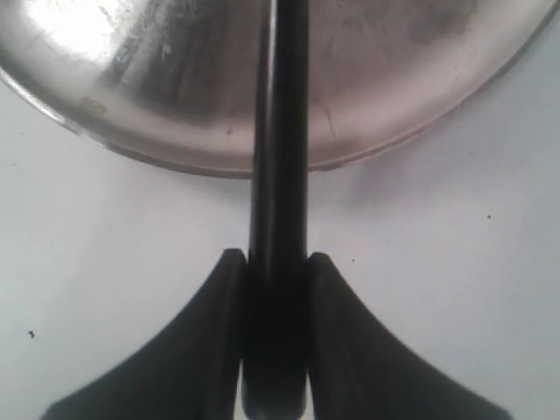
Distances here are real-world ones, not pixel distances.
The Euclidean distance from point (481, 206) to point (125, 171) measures 0.16 m.
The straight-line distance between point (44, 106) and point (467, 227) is 0.19 m.
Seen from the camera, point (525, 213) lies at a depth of 0.19 m.
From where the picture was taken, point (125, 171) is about 0.20 m away.
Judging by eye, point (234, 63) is 0.18 m from the camera.
